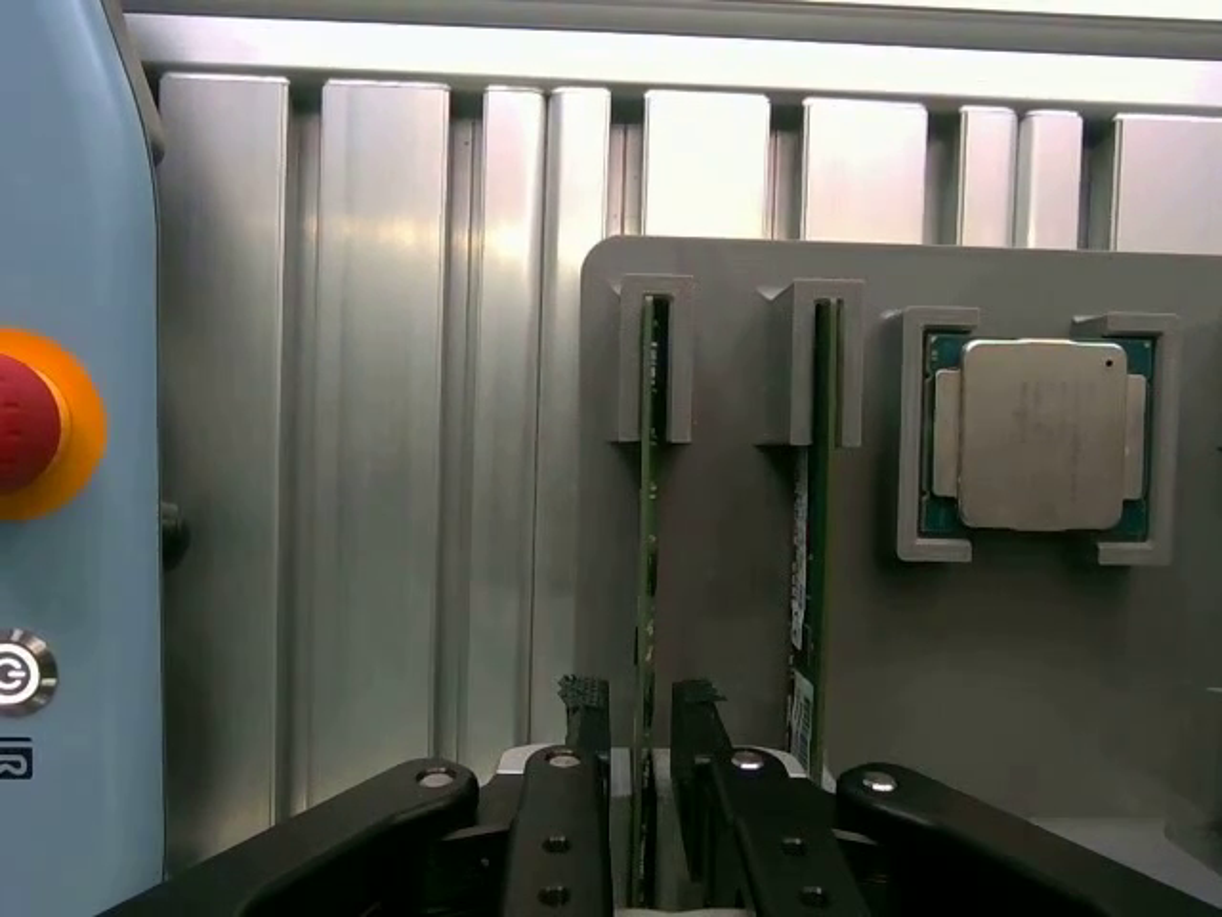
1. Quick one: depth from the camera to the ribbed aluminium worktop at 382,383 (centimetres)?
18.6 centimetres
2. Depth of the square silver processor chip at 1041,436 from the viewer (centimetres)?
16.8 centimetres
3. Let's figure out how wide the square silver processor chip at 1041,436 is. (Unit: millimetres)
38 millimetres
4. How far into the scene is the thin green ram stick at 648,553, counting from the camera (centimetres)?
16.4 centimetres
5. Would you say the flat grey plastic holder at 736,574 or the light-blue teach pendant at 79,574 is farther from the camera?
The flat grey plastic holder
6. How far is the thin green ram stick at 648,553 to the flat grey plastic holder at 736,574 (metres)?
0.029 metres
